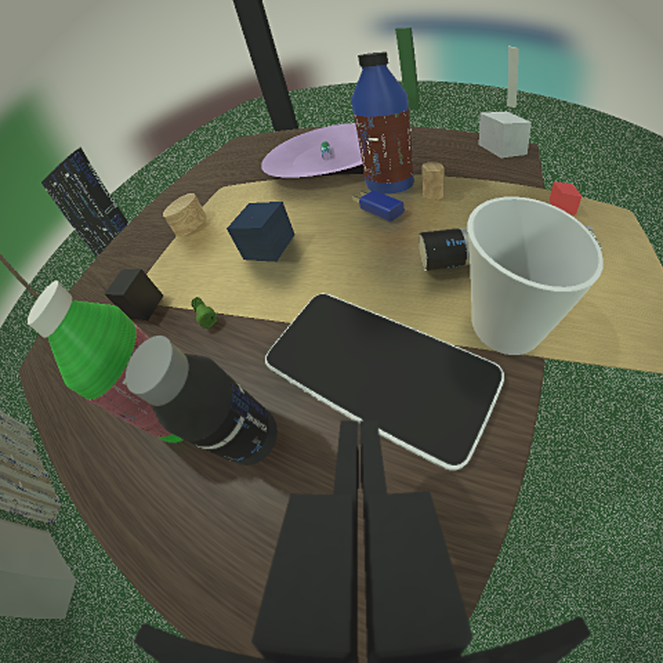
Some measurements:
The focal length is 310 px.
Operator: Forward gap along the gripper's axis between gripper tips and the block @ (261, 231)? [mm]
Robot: About 160mm.
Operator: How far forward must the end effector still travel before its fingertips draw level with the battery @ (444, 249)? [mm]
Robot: About 121mm.
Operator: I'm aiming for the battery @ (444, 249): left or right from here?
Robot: Right.
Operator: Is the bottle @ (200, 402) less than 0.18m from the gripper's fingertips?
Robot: Yes.
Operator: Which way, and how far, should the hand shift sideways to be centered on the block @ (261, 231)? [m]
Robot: 0.089m left.
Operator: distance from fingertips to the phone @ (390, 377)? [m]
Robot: About 0.073m.
